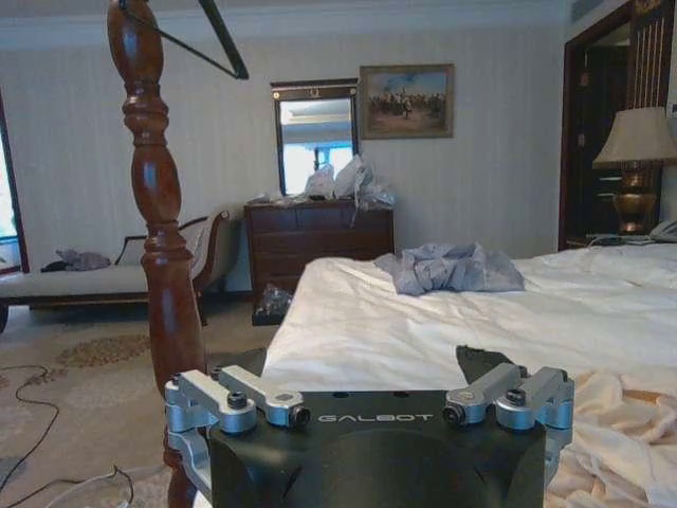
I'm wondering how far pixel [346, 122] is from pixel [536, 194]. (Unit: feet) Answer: 6.0
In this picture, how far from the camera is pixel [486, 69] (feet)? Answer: 11.8
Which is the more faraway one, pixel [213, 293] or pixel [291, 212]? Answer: pixel [213, 293]
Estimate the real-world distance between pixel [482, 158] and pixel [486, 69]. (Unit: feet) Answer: 2.5
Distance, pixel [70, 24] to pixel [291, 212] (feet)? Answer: 8.2
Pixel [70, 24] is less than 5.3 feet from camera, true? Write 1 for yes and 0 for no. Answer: 0
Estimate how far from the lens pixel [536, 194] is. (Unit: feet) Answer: 12.3
